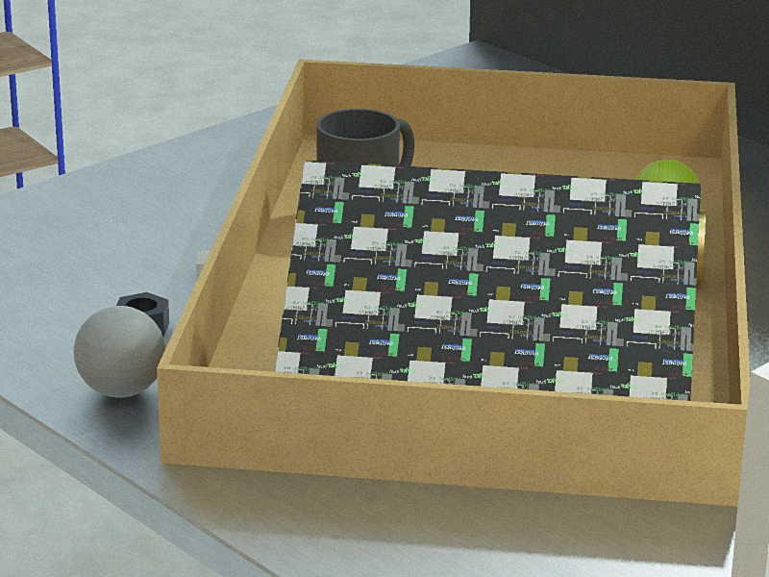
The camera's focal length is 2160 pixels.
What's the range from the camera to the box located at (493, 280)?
That's 5.0 ft.
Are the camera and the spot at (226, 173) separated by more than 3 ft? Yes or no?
Yes.
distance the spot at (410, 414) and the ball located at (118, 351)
Around 0.7 ft.
